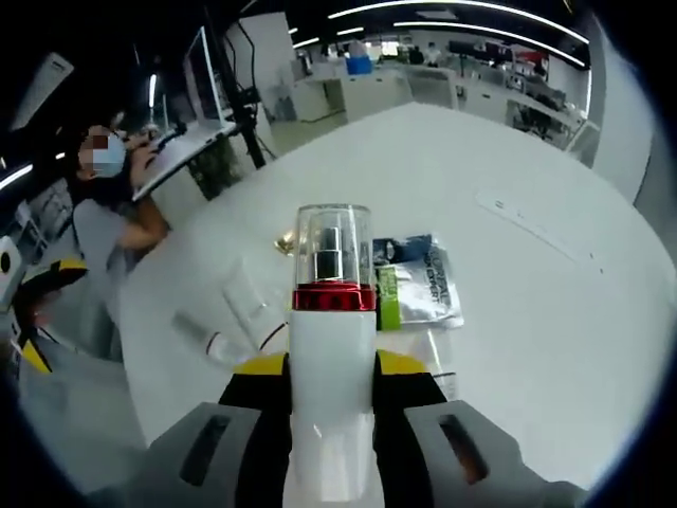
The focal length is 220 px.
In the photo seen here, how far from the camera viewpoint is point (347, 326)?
91 mm

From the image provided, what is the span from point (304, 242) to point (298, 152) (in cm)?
48.9

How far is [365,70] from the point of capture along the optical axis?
202.8 cm

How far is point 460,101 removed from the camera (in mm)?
1439

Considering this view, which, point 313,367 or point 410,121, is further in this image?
point 410,121

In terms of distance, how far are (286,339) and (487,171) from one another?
0.45m

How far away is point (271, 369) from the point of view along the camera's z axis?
0.09m

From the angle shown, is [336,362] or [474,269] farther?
[474,269]

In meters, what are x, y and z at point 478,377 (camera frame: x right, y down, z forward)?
(0.129, 0.109, 0.148)

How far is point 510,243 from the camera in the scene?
23.0cm

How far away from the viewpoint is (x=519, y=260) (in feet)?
0.69

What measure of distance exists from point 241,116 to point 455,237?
589 millimetres

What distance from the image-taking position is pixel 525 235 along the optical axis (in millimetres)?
233

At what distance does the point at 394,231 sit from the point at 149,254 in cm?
49.6

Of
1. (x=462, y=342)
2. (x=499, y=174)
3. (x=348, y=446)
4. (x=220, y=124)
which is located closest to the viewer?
(x=348, y=446)

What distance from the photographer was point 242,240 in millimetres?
328

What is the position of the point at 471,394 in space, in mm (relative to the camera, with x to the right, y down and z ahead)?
(119, 120, 140)

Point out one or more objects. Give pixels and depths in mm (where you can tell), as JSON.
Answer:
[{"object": "white pump bottle", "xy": [332, 350], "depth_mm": 87}, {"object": "seated person", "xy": [106, 201]}, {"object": "tube", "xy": [249, 302], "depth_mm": 249}, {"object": "silver bottle", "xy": [201, 333], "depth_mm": 197}, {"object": "silver sachet", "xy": [418, 292], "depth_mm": 216}]
